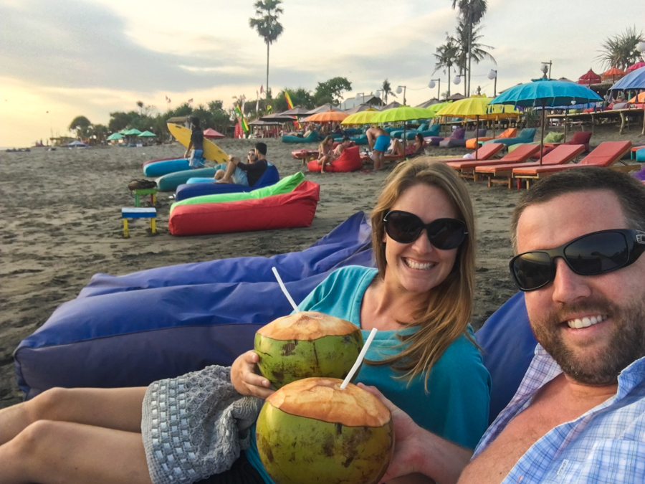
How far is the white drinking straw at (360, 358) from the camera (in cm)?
114.8
